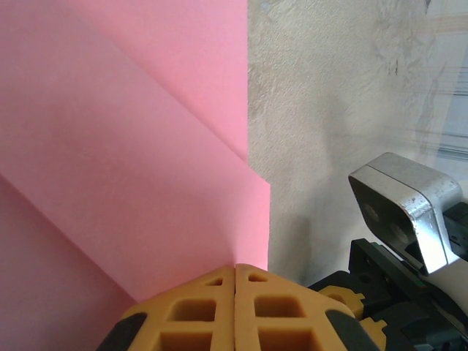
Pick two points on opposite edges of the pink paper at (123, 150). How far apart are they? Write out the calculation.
True span: about 3.5 cm
Opposite edges: (55, 225), (172, 97)
Span in pixels = sqrt((172 - 55)^2 + (225 - 97)^2) = 173 px
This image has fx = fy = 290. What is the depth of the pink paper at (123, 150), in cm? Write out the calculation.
Depth = focal length * true span / span in pixels = 290 * 3.5 / 173 = 5.9 cm
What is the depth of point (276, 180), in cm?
12.1
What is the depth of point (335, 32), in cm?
12.8
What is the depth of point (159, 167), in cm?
6.5
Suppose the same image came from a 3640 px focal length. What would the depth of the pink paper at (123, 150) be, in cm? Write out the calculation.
Depth = focal length * true span / span in pixels = 3640 * 3.5 / 173 = 73.6 cm
